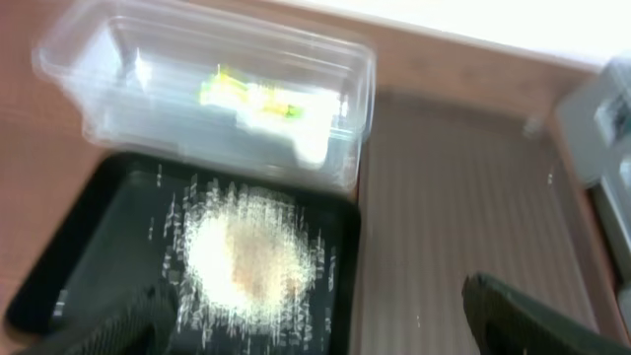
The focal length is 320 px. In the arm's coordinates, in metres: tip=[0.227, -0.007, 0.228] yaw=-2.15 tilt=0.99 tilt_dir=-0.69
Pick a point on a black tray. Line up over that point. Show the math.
Black tray: at (102, 259)
Spot straight below the gripper: (269, 339)
Gap right in the picture ≈ -0.165 m
Gap up in the picture ≈ 0.064 m
Picture right, in the arm's axes = (cos(yaw), sin(yaw)) = (cos(-2.15), sin(-2.15)) = (-0.547, -0.837)
Picture up, in the arm's axes = (-sin(yaw), cos(yaw)) = (0.837, -0.547)
Move = gap right × picture right + gap up × picture up = -0.165 × (-0.547, -0.837) + 0.064 × (0.837, -0.547) = (0.144, 0.103) m
New position = tip + move = (0.227, -0.007) + (0.144, 0.103) = (0.371, 0.096) m
Length of the move = √(0.144² + 0.103²) = 0.177 m
Lined up already (within 0.02 m)? 0.177 ≥ 0.02, so no
